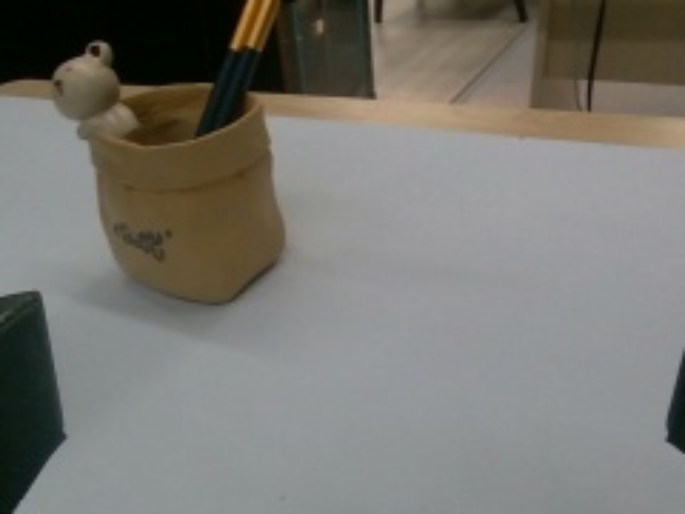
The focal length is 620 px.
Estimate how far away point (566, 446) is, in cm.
19.6
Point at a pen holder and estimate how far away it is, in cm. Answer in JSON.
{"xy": [189, 212], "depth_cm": 25.1}
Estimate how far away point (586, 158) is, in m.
0.35
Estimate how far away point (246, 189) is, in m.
0.26
